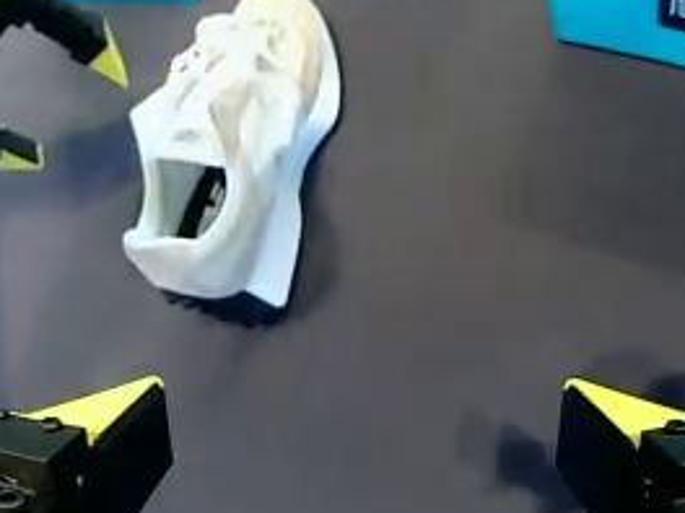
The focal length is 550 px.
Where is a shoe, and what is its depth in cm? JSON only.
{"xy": [237, 136], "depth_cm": 36.0}
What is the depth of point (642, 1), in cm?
29.7
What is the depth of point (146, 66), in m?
0.581
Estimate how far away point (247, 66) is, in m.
0.380
